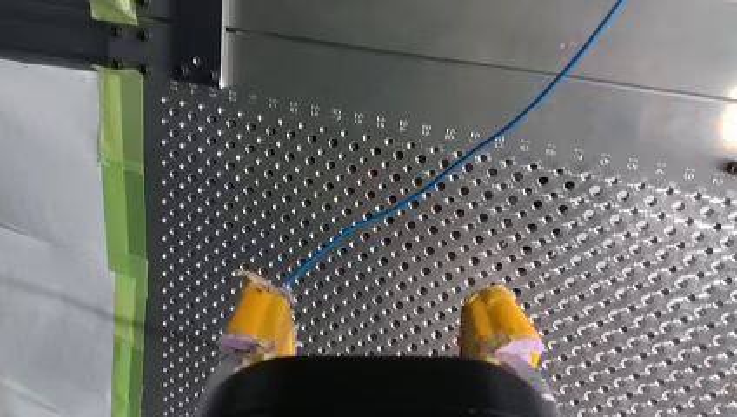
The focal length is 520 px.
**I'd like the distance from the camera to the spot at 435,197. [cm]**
Approximately 44.9 cm.

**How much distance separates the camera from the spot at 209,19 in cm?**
Approximately 45.4 cm.

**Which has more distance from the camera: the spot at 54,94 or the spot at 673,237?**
The spot at 54,94.

